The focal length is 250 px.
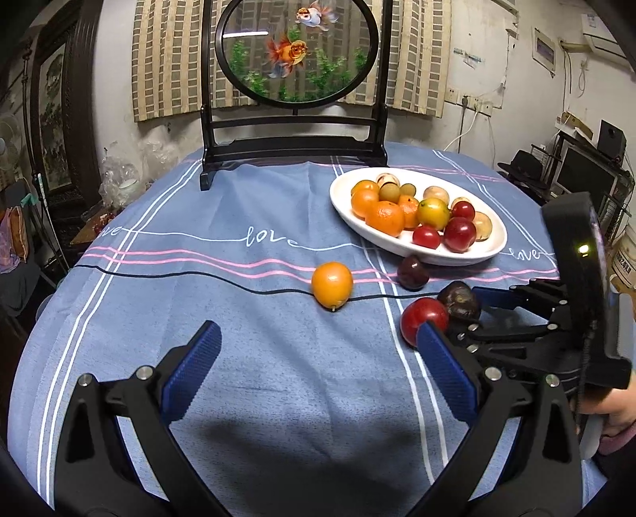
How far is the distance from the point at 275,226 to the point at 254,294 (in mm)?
100

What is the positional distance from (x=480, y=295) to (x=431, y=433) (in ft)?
0.461

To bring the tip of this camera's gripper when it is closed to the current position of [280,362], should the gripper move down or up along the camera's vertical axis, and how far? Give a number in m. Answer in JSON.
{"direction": "down", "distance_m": 0.041}

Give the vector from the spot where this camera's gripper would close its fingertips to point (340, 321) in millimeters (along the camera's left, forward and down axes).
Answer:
(-19, 65, 22)

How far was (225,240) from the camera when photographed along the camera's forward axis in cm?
26.6

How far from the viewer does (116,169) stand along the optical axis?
935 mm

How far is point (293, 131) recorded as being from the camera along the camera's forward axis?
101.9 cm

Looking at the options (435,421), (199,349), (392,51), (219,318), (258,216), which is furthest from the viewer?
(392,51)

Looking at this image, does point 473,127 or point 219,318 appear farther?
point 473,127

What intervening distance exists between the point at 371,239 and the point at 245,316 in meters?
0.145

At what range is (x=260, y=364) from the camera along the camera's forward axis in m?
0.151

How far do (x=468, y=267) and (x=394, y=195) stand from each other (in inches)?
4.90

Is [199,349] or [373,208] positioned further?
[373,208]

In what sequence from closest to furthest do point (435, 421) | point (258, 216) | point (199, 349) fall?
point (199, 349)
point (435, 421)
point (258, 216)

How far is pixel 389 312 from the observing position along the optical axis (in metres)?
0.201

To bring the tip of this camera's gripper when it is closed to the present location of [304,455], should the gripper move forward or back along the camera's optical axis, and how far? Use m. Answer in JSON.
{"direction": "back", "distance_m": 0.024}

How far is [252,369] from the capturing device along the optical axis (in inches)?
5.85

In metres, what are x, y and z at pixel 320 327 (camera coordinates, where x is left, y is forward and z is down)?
(-0.002, 0.186, 0.059)

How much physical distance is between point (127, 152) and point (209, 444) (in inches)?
56.84

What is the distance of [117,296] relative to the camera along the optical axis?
0.181 m

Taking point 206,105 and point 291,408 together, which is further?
point 206,105

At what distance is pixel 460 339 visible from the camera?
0.147 meters

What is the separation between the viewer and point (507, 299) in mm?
172

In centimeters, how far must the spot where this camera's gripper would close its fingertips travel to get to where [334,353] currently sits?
5.7

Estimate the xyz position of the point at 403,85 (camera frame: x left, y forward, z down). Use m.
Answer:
(-0.341, 0.769, -0.667)

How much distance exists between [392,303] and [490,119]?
140.2cm

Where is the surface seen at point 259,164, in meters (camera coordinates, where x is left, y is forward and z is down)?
(0.120, 0.473, -0.180)
